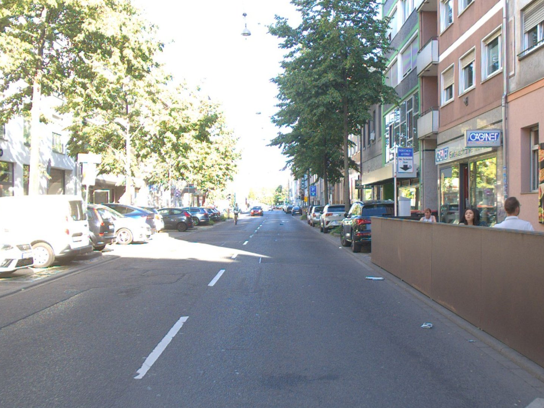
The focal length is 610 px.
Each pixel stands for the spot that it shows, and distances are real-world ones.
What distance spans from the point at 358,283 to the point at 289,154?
108 feet

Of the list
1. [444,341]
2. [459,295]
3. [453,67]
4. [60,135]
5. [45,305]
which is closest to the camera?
[444,341]

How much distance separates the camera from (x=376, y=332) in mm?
7418

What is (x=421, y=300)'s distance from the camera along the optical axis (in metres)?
10.0

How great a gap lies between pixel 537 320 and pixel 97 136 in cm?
2799

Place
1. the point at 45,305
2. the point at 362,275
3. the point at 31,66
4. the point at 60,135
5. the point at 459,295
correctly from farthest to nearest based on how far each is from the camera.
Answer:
the point at 60,135, the point at 31,66, the point at 362,275, the point at 45,305, the point at 459,295

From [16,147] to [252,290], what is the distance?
22194mm

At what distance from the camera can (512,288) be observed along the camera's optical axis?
6724mm

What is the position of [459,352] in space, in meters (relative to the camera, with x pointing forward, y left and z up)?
(6.50, -2.03, -1.53)

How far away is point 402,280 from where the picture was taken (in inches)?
483

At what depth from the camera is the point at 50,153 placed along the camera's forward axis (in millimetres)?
33410

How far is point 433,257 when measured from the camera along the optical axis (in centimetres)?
1023

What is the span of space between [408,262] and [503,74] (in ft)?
29.4

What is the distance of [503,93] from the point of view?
60.0ft

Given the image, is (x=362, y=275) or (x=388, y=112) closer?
(x=362, y=275)

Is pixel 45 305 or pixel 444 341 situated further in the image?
pixel 45 305

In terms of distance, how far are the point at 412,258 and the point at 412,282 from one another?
46 cm

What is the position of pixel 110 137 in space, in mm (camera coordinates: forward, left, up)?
(33085, 8693, 3416)

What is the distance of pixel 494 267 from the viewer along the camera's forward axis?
726 centimetres

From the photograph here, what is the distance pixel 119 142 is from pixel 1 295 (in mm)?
22063

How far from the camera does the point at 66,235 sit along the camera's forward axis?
1579 centimetres

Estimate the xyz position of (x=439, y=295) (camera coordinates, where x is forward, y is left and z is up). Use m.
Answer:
(9.82, -2.73, -1.42)

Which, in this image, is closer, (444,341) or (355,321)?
(444,341)
